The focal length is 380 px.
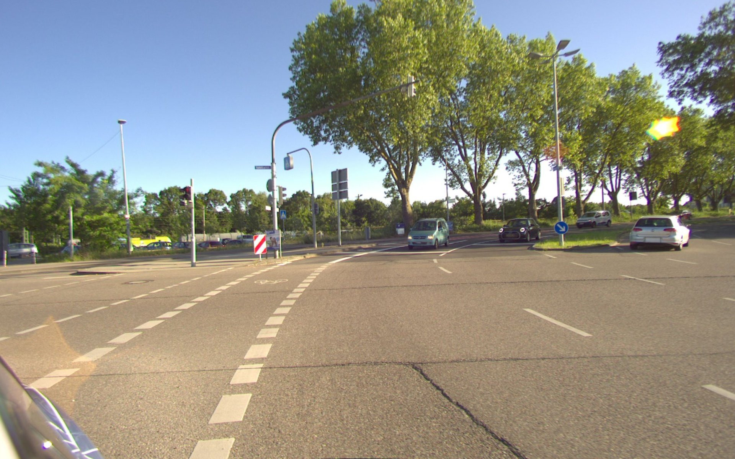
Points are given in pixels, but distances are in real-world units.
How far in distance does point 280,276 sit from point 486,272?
19.6ft

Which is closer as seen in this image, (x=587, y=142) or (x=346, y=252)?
(x=346, y=252)

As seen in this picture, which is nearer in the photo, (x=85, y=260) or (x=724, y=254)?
(x=724, y=254)

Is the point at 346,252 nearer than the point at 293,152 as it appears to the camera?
Yes

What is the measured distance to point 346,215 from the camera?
49147 millimetres

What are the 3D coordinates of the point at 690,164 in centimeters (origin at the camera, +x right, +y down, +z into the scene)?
(5640, -1065, 6561)

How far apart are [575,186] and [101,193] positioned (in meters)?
55.5

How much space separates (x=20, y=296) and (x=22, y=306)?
1.88m

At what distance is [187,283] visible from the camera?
35.0 ft

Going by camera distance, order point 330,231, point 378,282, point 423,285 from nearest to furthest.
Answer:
1. point 423,285
2. point 378,282
3. point 330,231

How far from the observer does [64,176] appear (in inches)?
980

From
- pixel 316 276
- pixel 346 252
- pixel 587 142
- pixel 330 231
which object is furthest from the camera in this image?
pixel 587 142

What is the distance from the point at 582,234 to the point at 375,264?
18.6m

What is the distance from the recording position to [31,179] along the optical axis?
1065 inches

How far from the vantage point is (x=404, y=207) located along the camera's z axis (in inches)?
1524

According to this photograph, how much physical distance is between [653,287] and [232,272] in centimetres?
1154

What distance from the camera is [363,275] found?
437 inches

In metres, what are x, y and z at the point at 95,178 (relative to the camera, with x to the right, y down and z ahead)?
(-18.78, -3.38, 26.98)

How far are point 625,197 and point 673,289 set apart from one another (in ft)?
242

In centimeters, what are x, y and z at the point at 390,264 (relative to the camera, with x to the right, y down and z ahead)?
(103, 127, 1362)

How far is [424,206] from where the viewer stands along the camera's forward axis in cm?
5160

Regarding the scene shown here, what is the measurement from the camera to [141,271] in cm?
1483

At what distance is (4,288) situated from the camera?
11236mm
